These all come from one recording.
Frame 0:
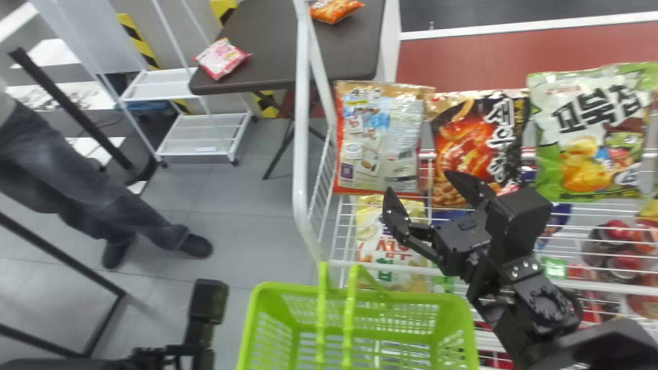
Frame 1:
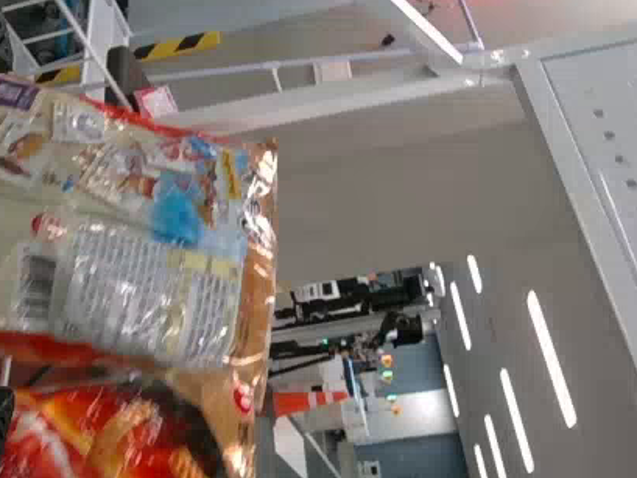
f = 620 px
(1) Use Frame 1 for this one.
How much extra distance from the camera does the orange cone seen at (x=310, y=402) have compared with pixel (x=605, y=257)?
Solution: 5714 millimeters.
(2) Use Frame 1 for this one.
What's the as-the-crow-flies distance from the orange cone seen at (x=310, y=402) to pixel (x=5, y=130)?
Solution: 5964 millimeters.
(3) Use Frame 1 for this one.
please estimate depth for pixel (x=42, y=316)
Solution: 279 millimeters.
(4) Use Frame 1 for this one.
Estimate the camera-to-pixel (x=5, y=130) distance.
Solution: 292 millimeters.
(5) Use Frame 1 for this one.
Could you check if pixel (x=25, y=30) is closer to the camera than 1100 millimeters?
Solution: No.
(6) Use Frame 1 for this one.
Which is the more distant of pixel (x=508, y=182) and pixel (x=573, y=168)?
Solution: Pixel (x=508, y=182).
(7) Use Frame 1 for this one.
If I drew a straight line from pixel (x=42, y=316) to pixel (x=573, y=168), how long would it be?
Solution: 280 millimeters.
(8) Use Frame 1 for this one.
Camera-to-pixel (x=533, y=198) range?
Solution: 2076 millimeters.
